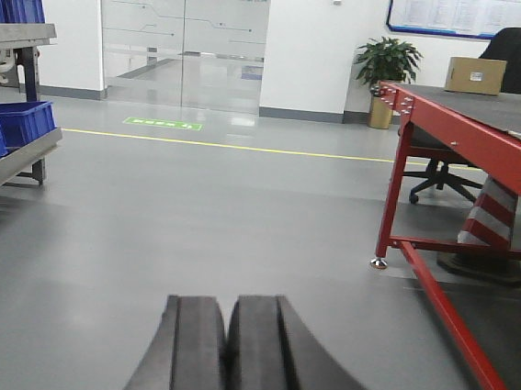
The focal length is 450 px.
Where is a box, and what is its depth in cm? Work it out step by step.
Location: (472, 75)
Endpoints: (448, 73), (502, 78)
Size in the image = sqrt((502 - 448)^2 + (78 - 73)^2) = 54 px
Actual size ≈ 24.5 cm
Depth = focal length * actual size / size in the image = 450 * 24.5 / 54 = 204.2 cm
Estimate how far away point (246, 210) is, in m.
2.635
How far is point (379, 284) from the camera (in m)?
1.973
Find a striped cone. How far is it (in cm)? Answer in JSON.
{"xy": [489, 224], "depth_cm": 209.9}
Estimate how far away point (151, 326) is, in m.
1.574
